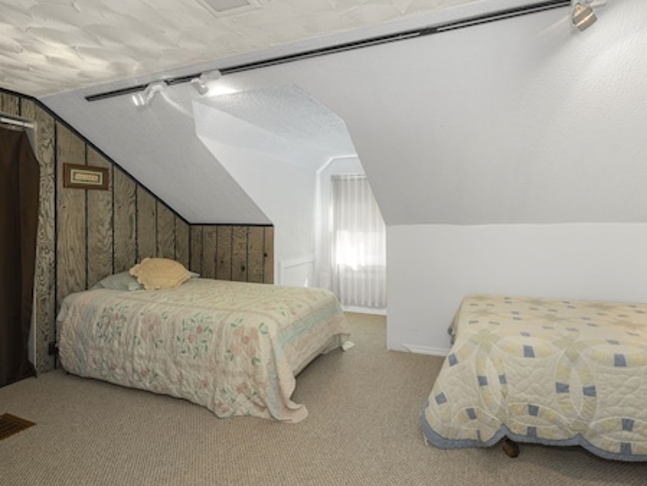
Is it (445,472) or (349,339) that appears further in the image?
(349,339)

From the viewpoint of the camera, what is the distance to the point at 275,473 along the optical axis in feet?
6.21

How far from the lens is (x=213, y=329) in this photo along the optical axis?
2591 millimetres

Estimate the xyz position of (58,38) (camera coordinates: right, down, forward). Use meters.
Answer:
(-1.44, -1.14, 2.14)

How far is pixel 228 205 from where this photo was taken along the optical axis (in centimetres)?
410

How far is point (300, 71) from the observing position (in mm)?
2227

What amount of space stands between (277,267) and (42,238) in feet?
6.79

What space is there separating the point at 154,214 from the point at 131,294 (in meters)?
1.34

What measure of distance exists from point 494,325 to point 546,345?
33cm

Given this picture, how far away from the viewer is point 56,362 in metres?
3.45

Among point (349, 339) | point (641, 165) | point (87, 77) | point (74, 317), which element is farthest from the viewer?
point (349, 339)

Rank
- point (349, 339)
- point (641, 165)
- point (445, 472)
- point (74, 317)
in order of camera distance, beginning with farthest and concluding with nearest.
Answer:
point (349, 339)
point (74, 317)
point (641, 165)
point (445, 472)

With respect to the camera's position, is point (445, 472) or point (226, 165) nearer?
point (445, 472)

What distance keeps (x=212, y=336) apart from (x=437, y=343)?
1.99 m

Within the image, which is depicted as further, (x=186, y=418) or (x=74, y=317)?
(x=74, y=317)

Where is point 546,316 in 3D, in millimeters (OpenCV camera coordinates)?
(1508, 494, 2234)

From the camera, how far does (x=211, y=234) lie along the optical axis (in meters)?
4.56

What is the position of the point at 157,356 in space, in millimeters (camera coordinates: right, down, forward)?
(-1151, 807, 2769)

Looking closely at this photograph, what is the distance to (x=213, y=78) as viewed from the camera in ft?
7.88

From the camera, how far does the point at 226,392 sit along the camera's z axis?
98.3 inches

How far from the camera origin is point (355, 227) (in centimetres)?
482

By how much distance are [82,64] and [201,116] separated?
867 mm

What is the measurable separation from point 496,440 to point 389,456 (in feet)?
1.88
